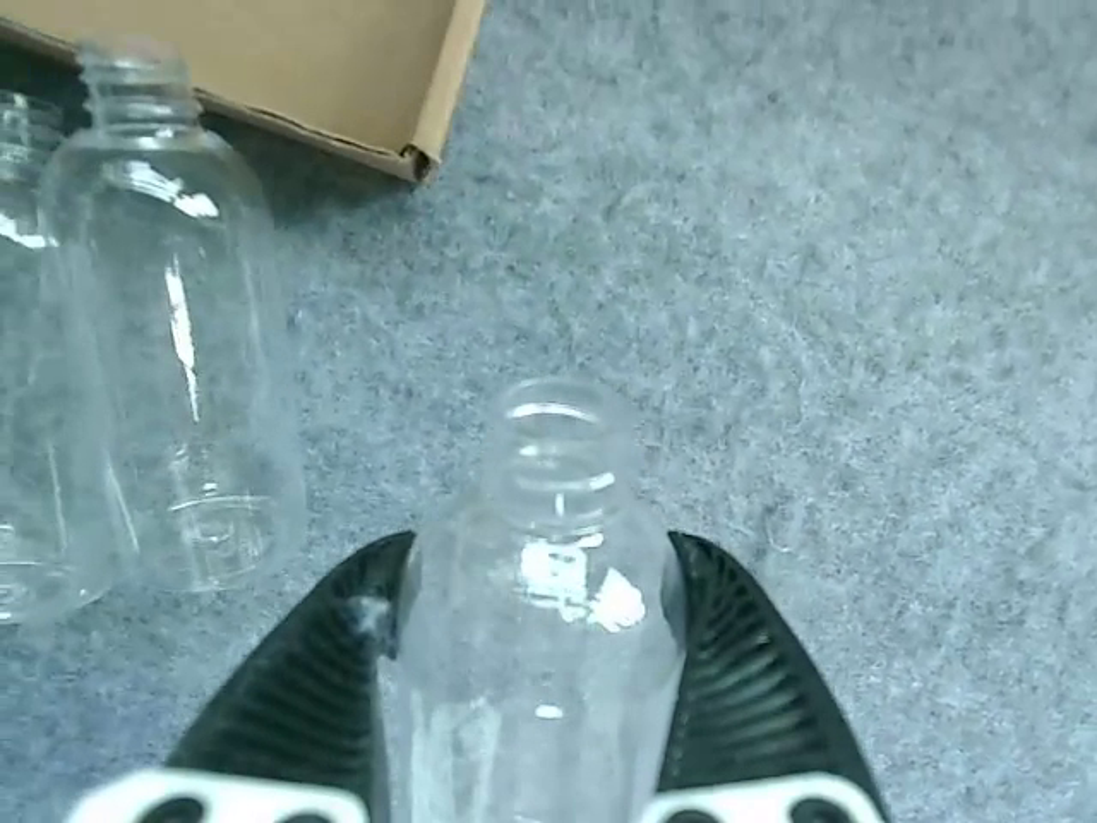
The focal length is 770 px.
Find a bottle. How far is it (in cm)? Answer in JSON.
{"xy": [155, 210], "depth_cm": 15.1}
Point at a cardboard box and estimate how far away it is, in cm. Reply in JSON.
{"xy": [355, 78], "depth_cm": 19.2}
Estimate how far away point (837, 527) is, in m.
0.236
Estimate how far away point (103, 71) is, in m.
0.134
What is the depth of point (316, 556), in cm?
20.8
